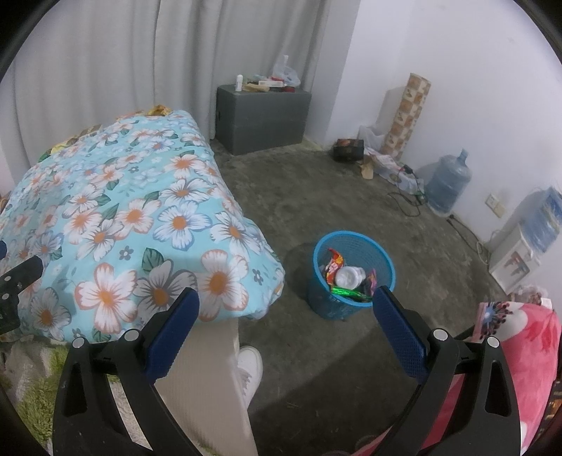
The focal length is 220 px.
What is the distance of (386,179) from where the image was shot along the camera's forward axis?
4.474 feet

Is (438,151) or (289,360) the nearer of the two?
(289,360)

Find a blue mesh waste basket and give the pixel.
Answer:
(351, 272)

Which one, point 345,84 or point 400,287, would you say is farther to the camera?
point 345,84

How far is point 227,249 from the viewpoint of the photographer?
0.694ft

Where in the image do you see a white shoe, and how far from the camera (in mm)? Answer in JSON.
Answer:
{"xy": [249, 368], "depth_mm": 456}

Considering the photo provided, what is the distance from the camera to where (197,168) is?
29.5 cm

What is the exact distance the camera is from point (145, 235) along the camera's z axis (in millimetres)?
194

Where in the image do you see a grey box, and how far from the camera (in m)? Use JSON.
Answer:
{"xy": [263, 118], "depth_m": 1.169}

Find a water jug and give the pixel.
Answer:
(448, 188)

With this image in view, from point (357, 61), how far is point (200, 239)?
1.52 m

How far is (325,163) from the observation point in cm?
135.1

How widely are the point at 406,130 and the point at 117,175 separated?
1624 mm

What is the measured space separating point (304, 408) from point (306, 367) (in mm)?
134

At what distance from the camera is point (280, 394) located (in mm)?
481

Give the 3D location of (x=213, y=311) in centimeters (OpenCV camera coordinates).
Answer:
(-6.9, 7.6, 18.3)

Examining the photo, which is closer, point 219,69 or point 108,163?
point 108,163

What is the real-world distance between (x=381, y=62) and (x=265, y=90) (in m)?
0.93

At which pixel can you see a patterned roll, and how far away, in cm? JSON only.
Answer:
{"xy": [409, 114], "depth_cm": 115.9}

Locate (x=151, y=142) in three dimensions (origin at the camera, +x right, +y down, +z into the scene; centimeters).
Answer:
(-26.7, -17.1, 34.0)

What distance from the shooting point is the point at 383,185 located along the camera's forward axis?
1.31 metres

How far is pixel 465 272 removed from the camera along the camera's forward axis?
35.61 inches
